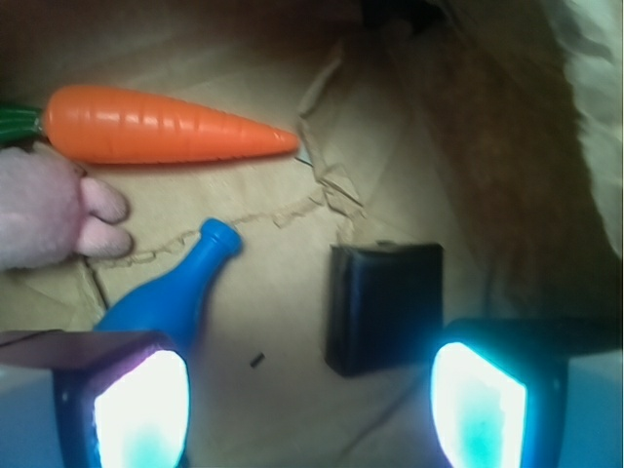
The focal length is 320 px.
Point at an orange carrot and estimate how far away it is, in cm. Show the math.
Position in the image: (161, 125)
Endpoints: (149, 94), (149, 164)
Size in the image = 164 - 94 = 70 px
Actual size ≈ 2.6 cm
Distance from the camera = focal length × actual size / size in the image = 320 × 2.6 / 70 = 11.9 cm
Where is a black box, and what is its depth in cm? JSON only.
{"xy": [383, 305], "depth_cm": 11.3}
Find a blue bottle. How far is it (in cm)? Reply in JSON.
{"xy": [161, 296], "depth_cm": 11.0}
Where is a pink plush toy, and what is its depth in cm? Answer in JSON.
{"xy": [43, 210], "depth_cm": 10.2}
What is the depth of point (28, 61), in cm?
11.5
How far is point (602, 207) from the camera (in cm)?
5.2
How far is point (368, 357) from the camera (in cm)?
11.1
